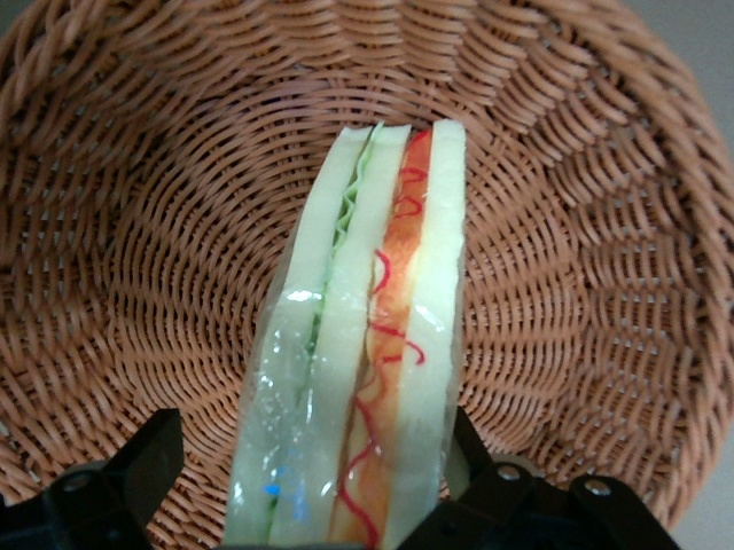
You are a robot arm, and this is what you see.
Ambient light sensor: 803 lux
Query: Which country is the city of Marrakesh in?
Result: Morocco
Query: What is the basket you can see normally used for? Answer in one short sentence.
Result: It is normally used for holding or carrying things.
Query: Distance, the woven basket at x=596, y=287 to point x=455, y=130?
Result: That's roughly 9.1 cm.
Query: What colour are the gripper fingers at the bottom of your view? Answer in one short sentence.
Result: The gripper fingers are black.
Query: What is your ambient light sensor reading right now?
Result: 803 lux
Query: Tell me the distance between the sandwich at x=361, y=367 and point x=643, y=87.
Result: Straight line: 11.5 cm.
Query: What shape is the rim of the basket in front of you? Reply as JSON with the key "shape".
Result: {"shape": "round"}
